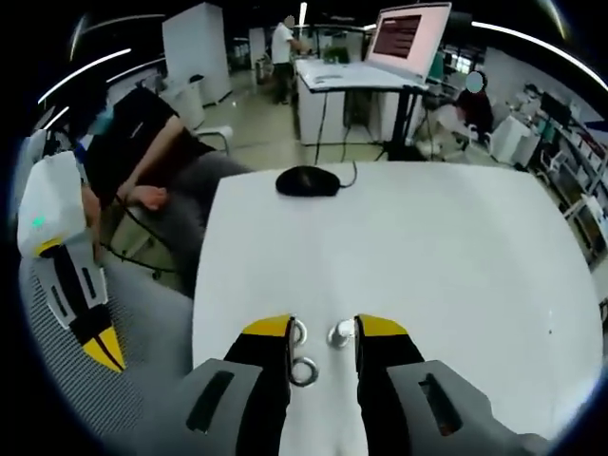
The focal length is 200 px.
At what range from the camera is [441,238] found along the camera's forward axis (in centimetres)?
29.0

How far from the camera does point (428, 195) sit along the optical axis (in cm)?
35.6

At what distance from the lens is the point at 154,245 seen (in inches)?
47.31

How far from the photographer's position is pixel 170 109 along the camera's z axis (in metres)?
0.55

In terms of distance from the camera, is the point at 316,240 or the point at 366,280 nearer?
the point at 366,280

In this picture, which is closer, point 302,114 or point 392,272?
point 392,272

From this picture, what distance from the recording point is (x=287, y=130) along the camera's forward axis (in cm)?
234.9

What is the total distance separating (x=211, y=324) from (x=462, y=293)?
1.151 ft

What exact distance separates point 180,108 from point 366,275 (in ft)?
12.66

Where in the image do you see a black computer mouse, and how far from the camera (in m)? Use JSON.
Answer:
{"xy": [309, 180], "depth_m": 0.347}

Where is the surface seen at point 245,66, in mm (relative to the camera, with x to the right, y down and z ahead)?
(-1846, -4314, 3796)

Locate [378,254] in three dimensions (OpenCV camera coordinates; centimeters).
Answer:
(9.0, 3.6, 27.6)

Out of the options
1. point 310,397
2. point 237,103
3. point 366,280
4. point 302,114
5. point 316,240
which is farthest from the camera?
point 237,103

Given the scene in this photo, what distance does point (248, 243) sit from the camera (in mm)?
290

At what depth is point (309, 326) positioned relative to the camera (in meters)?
0.22

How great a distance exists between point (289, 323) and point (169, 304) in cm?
20.3

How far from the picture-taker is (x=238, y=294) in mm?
240

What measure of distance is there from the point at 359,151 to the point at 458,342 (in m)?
2.02

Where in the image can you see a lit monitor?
(412,32)
